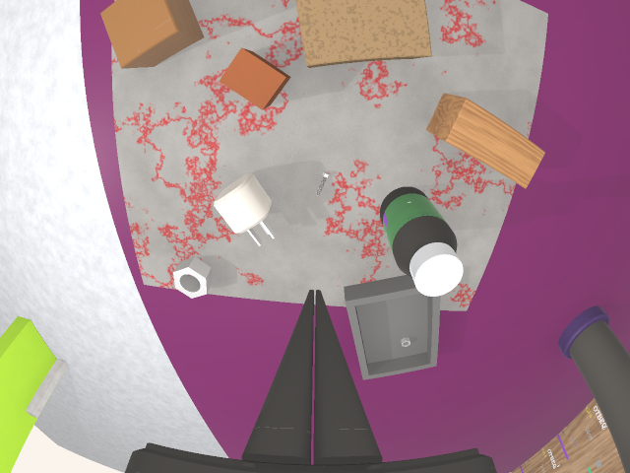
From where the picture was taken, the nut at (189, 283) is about twenty-eight centimetres away.
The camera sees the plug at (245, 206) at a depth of twenty-one centimetres.
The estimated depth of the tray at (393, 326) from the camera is thirty centimetres.
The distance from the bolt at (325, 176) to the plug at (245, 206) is six centimetres.
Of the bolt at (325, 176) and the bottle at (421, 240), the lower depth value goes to the bottle.
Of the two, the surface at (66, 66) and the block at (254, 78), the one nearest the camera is the block at (254, 78).
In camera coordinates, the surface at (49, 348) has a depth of one hundred forty-seven centimetres.
